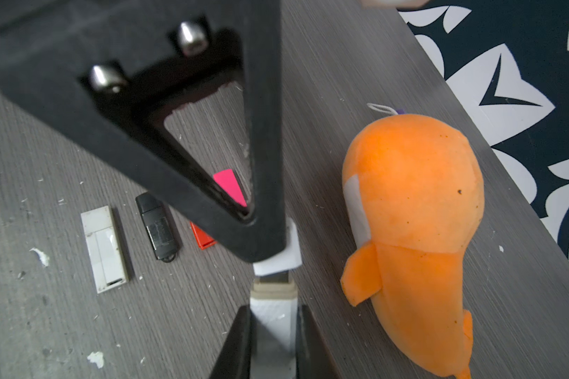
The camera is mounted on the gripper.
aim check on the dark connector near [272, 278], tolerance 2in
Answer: Yes
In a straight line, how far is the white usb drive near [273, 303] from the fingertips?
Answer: 12mm
